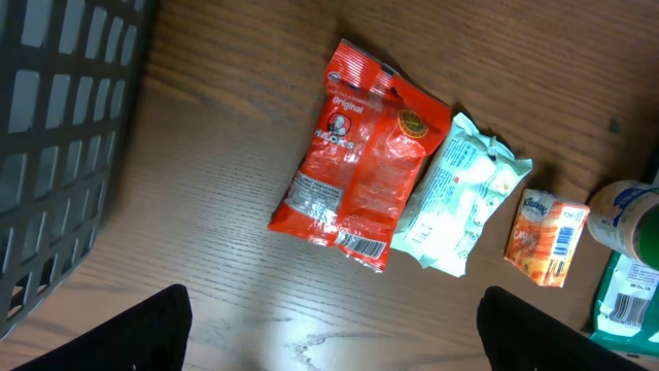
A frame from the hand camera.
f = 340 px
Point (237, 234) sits 12.1 in from the camera.
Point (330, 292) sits 12.9 in from the camera.
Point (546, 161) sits 12.3 in from the camera.
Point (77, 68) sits 6.5 in from the camera.
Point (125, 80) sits 9.0 in from the camera.
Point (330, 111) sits 10.1 in from the camera.
